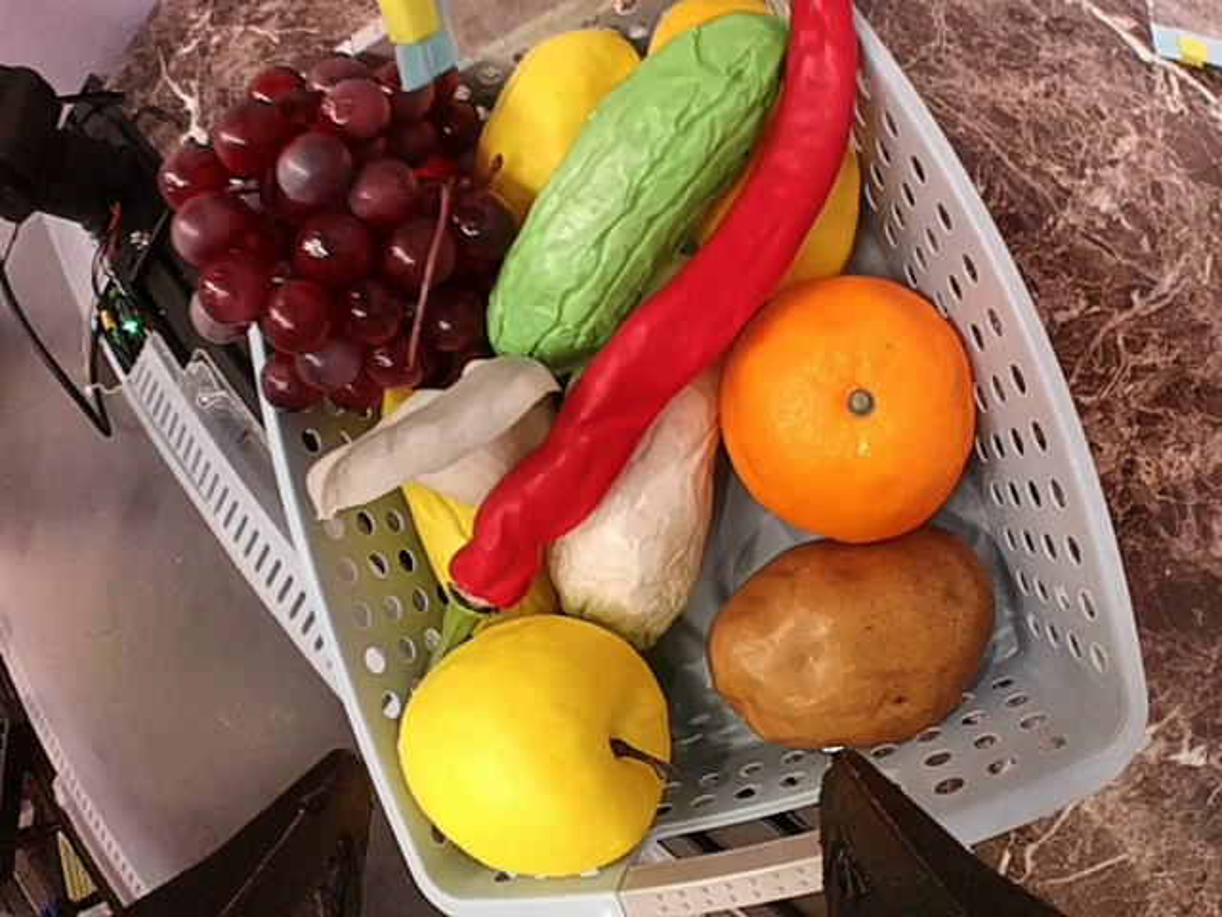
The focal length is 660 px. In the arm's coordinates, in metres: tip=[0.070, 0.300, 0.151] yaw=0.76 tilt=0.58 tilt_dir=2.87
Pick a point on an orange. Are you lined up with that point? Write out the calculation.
Orange: at (846, 390)
Going straight down, the gripper lands at: (701, 650)
Gap right in the picture ≈ 0.040 m
Gap up in the picture ≈ 0.071 m
Picture right, in the arm's axes = (cos(yaw), sin(yaw)) = (cos(0.76), sin(0.76)) = (0.725, 0.689)
Picture up, in the arm's axes = (-sin(yaw), cos(yaw)) = (-0.689, 0.725)
Move = gap right × picture right + gap up × picture up = 0.040 × (0.725, 0.689) + 0.071 × (-0.689, 0.725) = (-0.020, 0.079) m
New position = tip + move = (0.070, 0.300) + (-0.020, 0.079) = (0.050, 0.379) m
Length of the move = √((-0.020)² + 0.079²) = 0.081 m
Lined up (within 0.02 m)? 0.081 ≥ 0.02, so no
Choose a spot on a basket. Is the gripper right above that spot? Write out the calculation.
Basket: at (1051, 721)
Going straight down, the gripper lands at: (701, 650)
Gap right in the picture ≈ 0.100 m
Gap up in the picture ≈ -0.015 m
Picture right, in the arm's axes = (cos(yaw), sin(yaw)) = (cos(0.76), sin(0.76)) = (0.725, 0.689)
Picture up, in the arm's axes = (-sin(yaw), cos(yaw)) = (-0.689, 0.725)
Move = gap right × picture right + gap up × picture up = 0.100 × (0.725, 0.689) + (-0.015) × (-0.689, 0.725) = (0.083, 0.058) m
New position = tip + move = (0.070, 0.300) + (0.083, 0.058) = (0.153, 0.358) m
Length of the move = √(0.083² + 0.058²) = 0.101 m
Lined up (within 0.02 m)? 0.101 ≥ 0.02, so no
